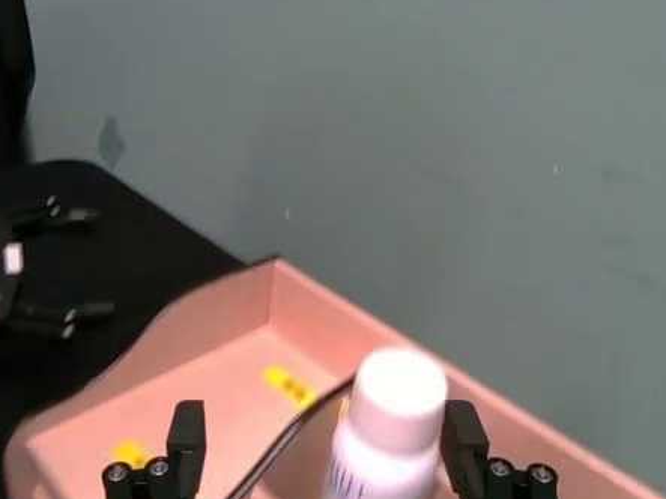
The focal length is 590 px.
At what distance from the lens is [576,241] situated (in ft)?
1.35

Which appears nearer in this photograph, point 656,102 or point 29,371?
point 656,102

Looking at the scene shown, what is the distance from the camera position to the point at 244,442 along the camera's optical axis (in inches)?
12.79

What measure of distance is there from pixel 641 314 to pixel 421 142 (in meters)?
0.20

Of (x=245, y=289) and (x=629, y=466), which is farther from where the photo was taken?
(x=629, y=466)

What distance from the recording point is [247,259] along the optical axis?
66.0cm

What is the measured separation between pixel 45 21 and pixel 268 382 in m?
0.71

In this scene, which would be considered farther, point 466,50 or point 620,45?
point 466,50

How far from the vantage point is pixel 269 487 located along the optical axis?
282 millimetres

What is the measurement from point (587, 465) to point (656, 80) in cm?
22.3

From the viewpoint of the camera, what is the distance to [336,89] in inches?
20.13

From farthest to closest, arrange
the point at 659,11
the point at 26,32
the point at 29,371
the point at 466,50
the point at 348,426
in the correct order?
the point at 26,32 → the point at 29,371 → the point at 466,50 → the point at 659,11 → the point at 348,426

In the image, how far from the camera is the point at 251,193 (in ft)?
2.05

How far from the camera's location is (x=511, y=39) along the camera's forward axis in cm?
40.1

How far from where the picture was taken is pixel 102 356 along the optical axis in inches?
19.20

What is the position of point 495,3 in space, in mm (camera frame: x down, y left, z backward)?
(-166, -109, -401)

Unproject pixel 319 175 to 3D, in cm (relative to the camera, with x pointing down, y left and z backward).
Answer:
(-7.0, 1.3, -55.4)

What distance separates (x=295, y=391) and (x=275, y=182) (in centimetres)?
27.7

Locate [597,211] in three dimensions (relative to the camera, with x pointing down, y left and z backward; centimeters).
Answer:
(-2.6, -17.3, -39.8)

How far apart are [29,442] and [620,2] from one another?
41.3 centimetres

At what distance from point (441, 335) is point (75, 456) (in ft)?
1.02

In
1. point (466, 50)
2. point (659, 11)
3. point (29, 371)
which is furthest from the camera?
point (29, 371)

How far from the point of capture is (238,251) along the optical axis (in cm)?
66.7
